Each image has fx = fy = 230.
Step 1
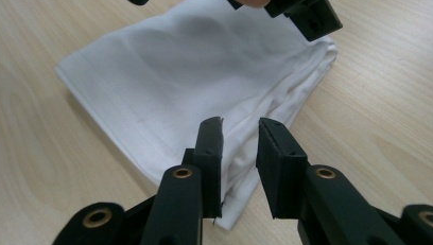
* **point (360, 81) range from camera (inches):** 8
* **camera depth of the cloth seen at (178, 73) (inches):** 8
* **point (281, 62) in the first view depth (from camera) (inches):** 7
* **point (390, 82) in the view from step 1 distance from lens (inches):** 8
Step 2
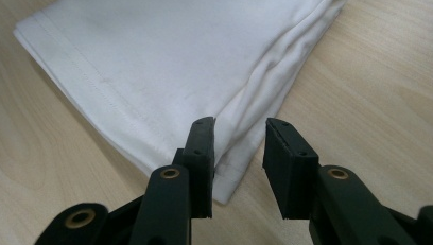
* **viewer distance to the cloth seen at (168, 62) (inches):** 6
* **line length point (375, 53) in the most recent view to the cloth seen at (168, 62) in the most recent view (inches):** 5
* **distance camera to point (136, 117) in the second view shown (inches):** 5
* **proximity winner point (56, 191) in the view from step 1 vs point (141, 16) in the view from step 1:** point (56, 191) in the view from step 1
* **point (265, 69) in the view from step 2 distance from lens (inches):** 5
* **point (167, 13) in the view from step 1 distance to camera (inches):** 9
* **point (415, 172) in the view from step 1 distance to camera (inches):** 6
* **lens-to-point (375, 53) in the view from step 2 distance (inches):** 6
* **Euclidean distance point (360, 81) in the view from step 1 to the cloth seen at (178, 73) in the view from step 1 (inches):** 6
